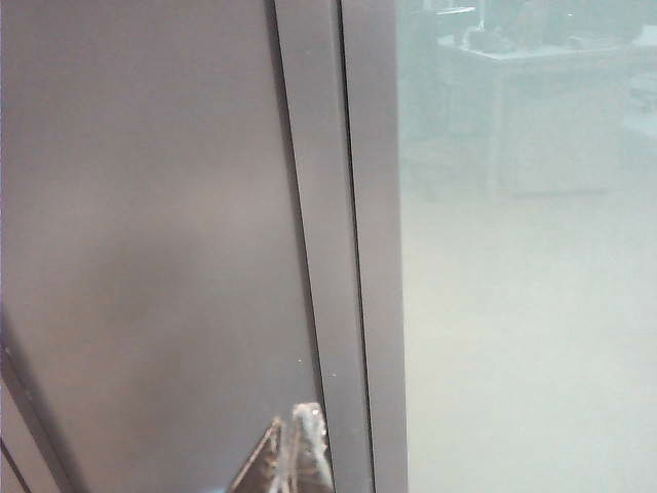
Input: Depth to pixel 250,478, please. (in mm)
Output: 77 mm
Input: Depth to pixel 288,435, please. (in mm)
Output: 89 mm
